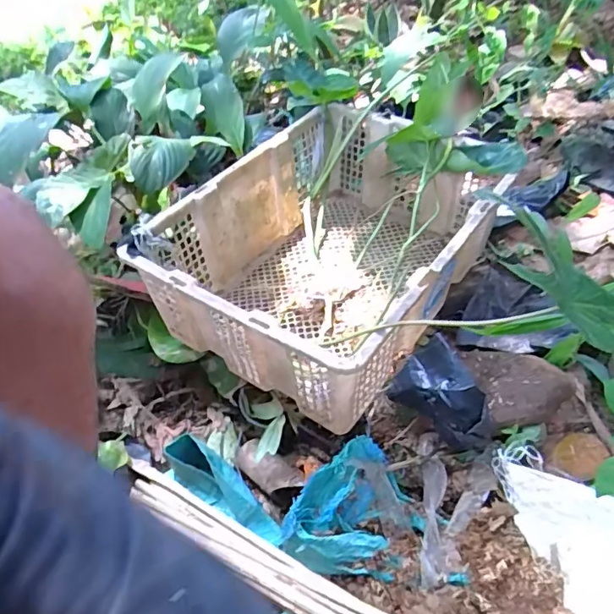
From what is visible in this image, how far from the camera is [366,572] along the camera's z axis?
56.3 cm

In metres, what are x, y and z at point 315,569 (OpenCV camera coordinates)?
(0.010, 0.295, 0.581)

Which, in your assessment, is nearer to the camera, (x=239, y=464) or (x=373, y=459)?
(x=373, y=459)

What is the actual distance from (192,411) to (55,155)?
0.596m

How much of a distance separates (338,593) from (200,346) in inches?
14.04

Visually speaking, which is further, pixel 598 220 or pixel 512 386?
pixel 598 220

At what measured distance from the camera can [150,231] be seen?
66.1cm

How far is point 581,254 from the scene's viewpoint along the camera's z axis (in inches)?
32.34

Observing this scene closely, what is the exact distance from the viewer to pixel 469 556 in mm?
545

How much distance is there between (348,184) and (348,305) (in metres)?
0.295

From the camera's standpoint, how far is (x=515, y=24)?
1.403 m

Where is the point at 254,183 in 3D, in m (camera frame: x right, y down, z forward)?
(-0.080, -0.189, 0.794)

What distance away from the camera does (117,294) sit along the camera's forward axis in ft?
2.502

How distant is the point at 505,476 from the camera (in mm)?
552

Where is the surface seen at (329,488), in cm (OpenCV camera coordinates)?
(2.5, 20.1, 57.4)

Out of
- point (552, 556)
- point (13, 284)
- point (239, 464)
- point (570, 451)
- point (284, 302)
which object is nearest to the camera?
point (13, 284)

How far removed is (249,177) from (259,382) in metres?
0.313

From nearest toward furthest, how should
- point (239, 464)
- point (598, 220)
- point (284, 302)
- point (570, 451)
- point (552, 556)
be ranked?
point (552, 556), point (570, 451), point (239, 464), point (284, 302), point (598, 220)

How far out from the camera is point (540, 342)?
0.683 metres

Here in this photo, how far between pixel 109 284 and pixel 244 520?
1.226ft

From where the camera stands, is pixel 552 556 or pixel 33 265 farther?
pixel 552 556

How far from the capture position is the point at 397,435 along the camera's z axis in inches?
26.01

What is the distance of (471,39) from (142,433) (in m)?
0.984
